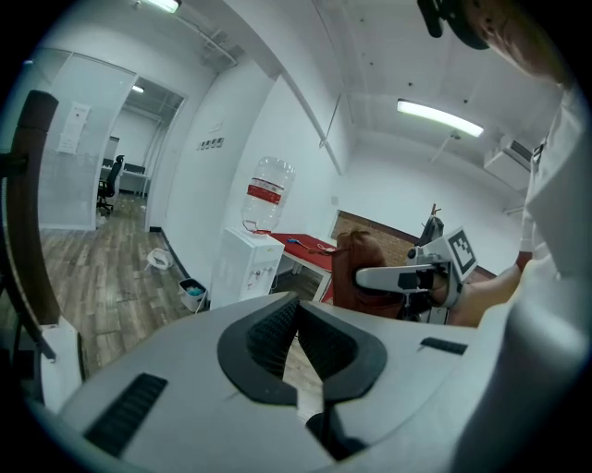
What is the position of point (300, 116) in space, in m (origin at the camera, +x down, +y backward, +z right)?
(-1.182, -1.163, 0.046)

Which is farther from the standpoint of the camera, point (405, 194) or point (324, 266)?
point (405, 194)

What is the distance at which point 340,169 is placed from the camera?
8.222 feet

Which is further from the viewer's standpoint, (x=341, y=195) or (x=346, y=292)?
(x=341, y=195)

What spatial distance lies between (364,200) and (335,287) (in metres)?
2.948

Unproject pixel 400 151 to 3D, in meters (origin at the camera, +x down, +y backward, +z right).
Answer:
(-1.718, -2.228, 2.179)

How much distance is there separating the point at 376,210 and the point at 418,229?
0.936 metres

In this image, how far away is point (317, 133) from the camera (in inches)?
59.91

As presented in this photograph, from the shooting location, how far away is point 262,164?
713mm

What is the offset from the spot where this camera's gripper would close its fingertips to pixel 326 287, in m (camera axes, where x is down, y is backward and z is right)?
(0.363, -0.910, 0.227)

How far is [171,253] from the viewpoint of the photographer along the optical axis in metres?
1.521

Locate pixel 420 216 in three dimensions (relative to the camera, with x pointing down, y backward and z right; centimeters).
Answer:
(-33.3, -215.8, 241.0)

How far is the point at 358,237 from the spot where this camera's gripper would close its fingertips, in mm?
107

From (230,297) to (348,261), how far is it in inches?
32.06

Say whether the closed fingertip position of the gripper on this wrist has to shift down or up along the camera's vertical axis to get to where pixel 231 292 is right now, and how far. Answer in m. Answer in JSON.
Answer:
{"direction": "down", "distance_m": 0.292}

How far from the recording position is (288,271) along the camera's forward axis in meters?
2.302

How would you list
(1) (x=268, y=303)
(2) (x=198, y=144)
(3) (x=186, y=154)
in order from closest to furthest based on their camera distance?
(1) (x=268, y=303)
(2) (x=198, y=144)
(3) (x=186, y=154)

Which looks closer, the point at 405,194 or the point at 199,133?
the point at 199,133

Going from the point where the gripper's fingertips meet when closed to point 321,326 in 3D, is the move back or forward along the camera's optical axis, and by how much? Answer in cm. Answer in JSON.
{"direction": "back", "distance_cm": 3.6}

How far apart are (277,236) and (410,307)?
1348mm

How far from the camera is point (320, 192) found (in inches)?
88.34

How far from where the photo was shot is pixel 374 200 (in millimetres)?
2576

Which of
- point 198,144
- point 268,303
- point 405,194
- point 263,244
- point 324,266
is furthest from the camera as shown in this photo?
point 405,194

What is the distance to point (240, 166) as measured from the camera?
0.897 meters

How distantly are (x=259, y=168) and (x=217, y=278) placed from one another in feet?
2.389

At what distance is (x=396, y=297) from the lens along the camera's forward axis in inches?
5.48

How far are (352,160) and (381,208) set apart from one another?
1213 mm
